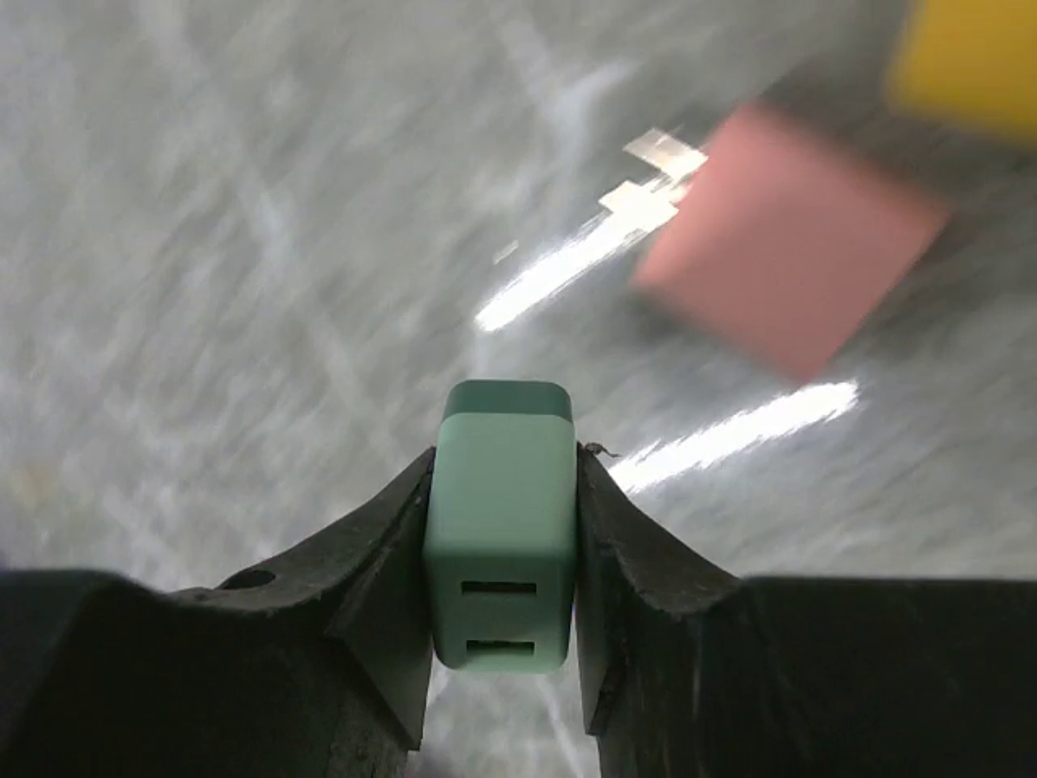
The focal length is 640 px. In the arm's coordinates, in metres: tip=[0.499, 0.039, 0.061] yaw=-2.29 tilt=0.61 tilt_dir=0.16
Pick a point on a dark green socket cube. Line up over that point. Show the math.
Dark green socket cube: pixel (503, 506)
Spot straight below the gripper: (591, 381)
Offset right in the picture ≈ 0.017 m (measured in the arm's xy plane; from this camera angle, the point appears left of the landing spot)
Offset up in the picture ≈ 0.014 m (measured in the arm's xy plane; from this camera angle, the point appears below the landing spot)
Picture right, in the arm's axes = (cos(yaw), sin(yaw)) = (cos(-2.29), sin(-2.29)) = (-0.659, -0.752)
Picture up, in the arm's axes = (-sin(yaw), cos(yaw)) = (0.752, -0.659)
Move = offset right · picture right + offset up · picture up = 0.017 · (-0.659, -0.752) + 0.014 · (0.752, -0.659) = (-0.001, -0.022) m
Target = tip + move = (0.499, 0.039) + (-0.001, -0.022) = (0.498, 0.017) m
Length of the move = √((-0.001)² + (-0.022)²) = 0.022 m
Lined up before moving (within 0.02 m)? 0.022 ≥ 0.02, so no
